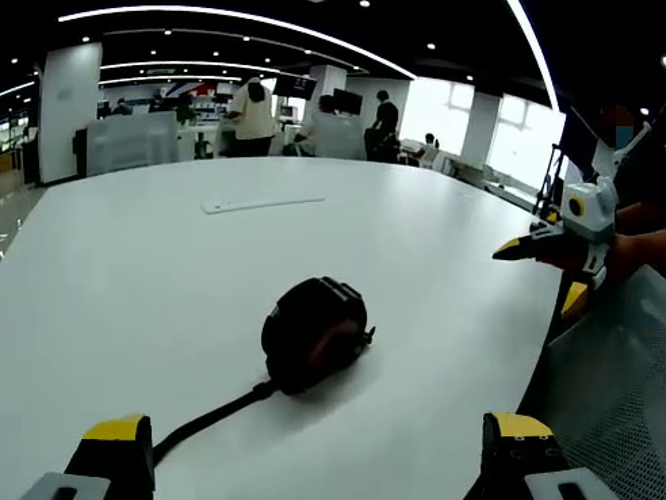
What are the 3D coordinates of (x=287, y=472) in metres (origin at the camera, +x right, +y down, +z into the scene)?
(-0.031, 0.149, 0.150)

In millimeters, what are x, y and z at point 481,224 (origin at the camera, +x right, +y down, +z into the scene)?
(437, -84, 768)

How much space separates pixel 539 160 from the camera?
3864 millimetres

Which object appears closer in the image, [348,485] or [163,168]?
[348,485]

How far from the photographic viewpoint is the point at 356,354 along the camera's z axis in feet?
0.810

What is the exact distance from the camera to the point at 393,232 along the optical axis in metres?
0.560

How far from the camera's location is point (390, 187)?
0.929 metres

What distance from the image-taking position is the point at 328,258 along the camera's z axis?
42.0 cm

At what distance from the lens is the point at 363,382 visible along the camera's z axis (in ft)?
0.762

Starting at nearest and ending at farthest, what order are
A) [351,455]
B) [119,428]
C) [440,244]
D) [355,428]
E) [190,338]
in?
[119,428], [351,455], [355,428], [190,338], [440,244]

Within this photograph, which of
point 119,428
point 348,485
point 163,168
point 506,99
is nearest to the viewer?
point 119,428

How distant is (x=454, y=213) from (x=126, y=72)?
7.398 metres

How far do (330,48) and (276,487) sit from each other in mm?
6605

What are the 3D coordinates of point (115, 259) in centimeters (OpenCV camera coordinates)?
(-31.0, 0.5, 32.6)

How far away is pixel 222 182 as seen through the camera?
700 mm

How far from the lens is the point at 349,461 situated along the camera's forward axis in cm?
16.4

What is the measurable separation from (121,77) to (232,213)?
23.727 ft

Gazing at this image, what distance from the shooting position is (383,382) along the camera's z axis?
235 mm

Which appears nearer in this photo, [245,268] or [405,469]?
[405,469]

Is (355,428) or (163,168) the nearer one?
(355,428)

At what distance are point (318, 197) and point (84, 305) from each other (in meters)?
0.548

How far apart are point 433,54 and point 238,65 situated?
4.373 m

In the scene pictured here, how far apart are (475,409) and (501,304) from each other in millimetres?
225
